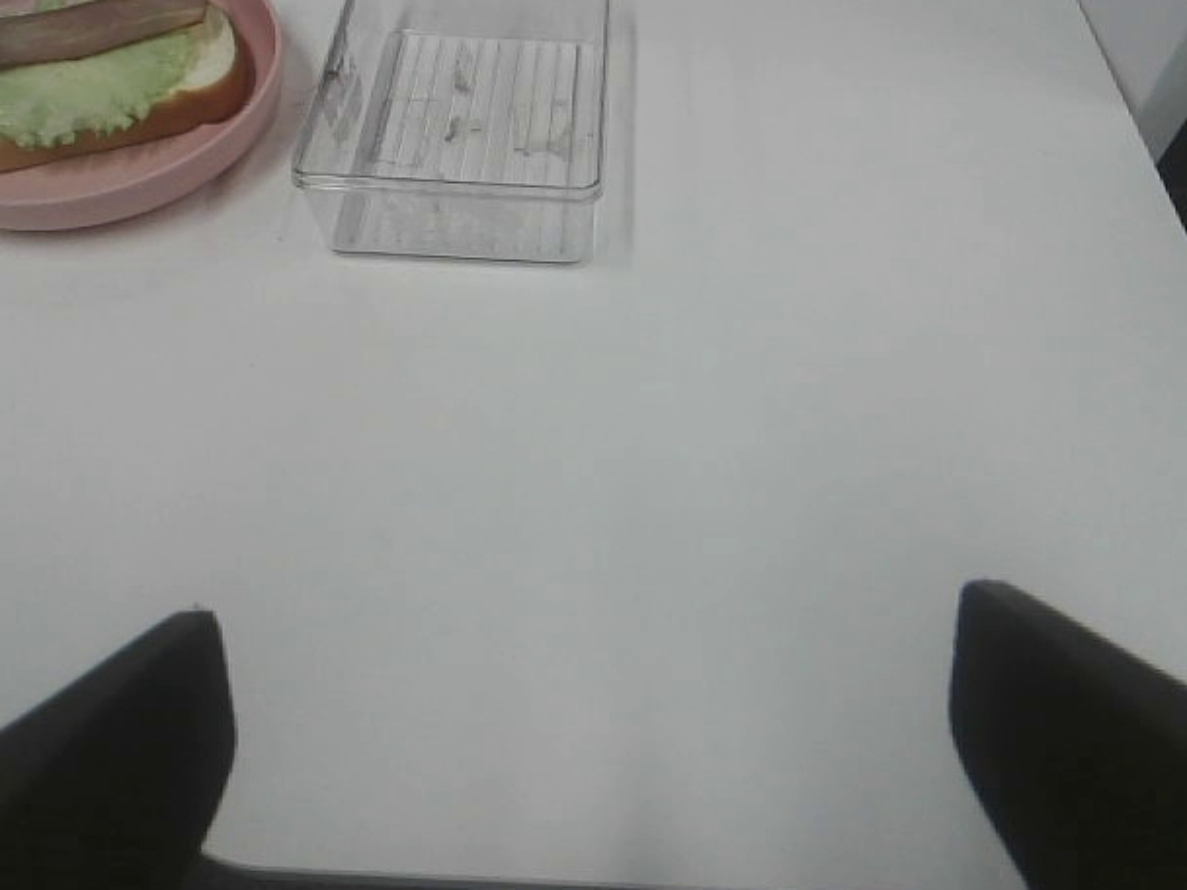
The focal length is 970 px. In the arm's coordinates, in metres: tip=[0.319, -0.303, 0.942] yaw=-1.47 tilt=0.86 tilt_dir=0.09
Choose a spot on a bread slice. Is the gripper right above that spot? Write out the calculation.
Bread slice: at (215, 84)
Going straight down, the gripper lands at: (547, 836)
Error right in the picture: about -0.167 m
Error up in the picture: about 0.344 m
Picture right, in the arm's axes = (cos(yaw), sin(yaw)) = (cos(-1.47), sin(-1.47)) = (0.101, -0.995)
Picture up, in the arm's axes = (-sin(yaw), cos(yaw)) = (0.995, 0.101)
Move = error right * picture right + error up * picture up = -0.167 * (0.101, -0.995) + 0.344 * (0.995, 0.101) = (0.325, 0.201) m
New position = tip + move = (0.319, -0.303) + (0.325, 0.201) = (0.644, -0.102) m
Distance to move = sqrt(0.325^2 + 0.201^2) = 0.382 m
Lined up (within 0.02 m)? 0.382 >= 0.02, so no
